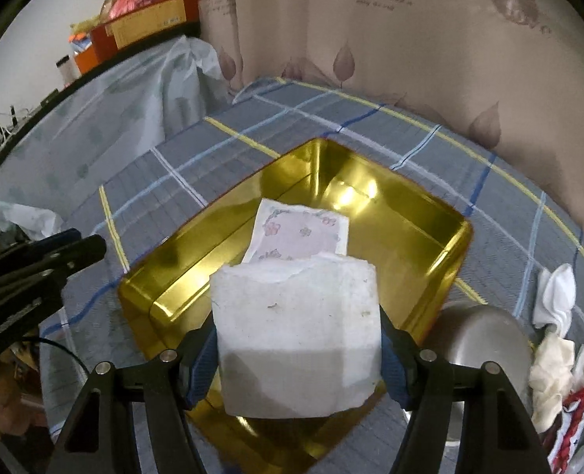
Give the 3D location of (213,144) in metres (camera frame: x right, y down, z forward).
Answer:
(-0.115, -0.136, 0.324)

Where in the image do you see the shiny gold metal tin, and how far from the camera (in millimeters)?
(428, 229), 202 millimeters

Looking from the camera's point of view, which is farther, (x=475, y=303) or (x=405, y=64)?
(x=405, y=64)

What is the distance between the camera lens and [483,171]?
25.5 cm

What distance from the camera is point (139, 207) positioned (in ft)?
0.853

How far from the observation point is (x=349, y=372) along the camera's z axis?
83mm

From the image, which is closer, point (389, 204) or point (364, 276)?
point (364, 276)

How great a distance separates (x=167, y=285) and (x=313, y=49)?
1.689ft

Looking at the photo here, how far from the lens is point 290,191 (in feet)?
0.809

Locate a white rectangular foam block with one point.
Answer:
[299,331]

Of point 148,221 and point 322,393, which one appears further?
point 148,221

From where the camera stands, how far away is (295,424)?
0.126m

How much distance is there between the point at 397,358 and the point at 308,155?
20.9cm

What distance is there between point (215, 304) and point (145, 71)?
0.795 meters

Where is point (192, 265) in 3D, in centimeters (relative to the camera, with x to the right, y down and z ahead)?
(-8.8, 2.5, 20.1)

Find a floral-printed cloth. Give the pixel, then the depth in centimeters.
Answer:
(303, 233), 20.1 centimeters

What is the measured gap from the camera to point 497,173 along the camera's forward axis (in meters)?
0.249

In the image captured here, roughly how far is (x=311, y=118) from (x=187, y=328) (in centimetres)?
33.2

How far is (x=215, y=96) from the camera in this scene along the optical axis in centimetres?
72.6

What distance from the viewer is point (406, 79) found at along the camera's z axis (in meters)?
0.308
